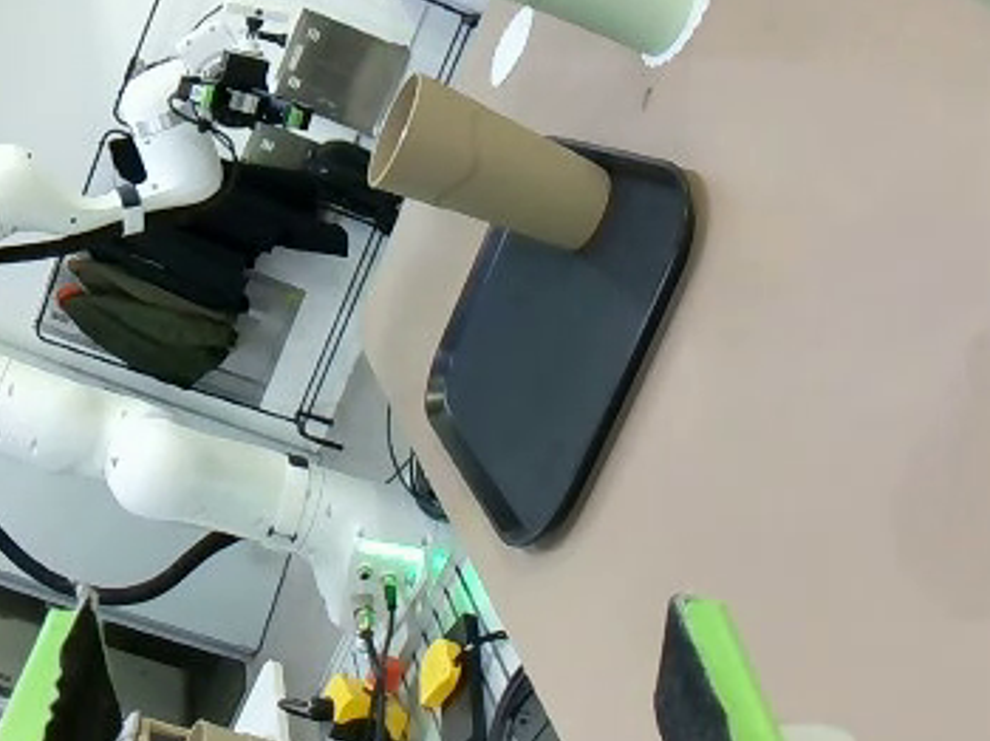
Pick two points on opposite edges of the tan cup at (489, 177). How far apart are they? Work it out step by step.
True size: about 6.9 cm
Opposite edges: (477, 215), (509, 118)
Size in the image = sqrt((509 - 477)^2 + (215 - 118)^2) = 102 px
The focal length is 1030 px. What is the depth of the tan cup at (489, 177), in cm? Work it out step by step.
Depth = focal length * true size / size in the image = 1030 * 6.9 / 102 = 69.7 cm
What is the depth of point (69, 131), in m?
4.37
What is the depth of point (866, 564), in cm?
35.9
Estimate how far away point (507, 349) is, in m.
0.78
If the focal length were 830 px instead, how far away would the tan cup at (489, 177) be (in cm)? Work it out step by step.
Depth = focal length * true size / size in the image = 830 * 6.9 / 102 = 56.1 cm
